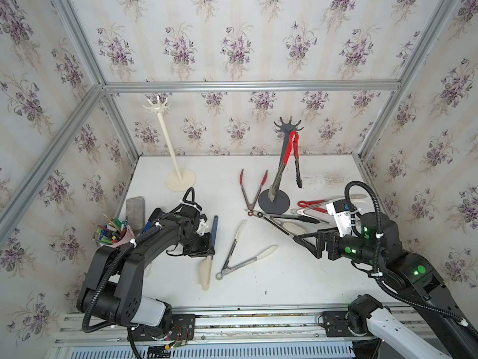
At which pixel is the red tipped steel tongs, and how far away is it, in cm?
(250, 205), 102.5 cm
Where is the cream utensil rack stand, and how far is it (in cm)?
(178, 179), 112.1 cm
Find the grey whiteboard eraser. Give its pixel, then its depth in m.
(135, 207), 0.996 m
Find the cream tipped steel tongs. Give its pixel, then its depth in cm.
(226, 269), 84.8 cm
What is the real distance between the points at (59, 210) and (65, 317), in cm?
34.2
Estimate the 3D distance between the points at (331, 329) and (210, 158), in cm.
89.3
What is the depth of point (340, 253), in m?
0.59
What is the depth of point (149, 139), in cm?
119.6
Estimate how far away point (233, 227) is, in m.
0.97
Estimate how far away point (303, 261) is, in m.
0.89
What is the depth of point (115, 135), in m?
1.09
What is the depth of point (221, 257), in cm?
89.1
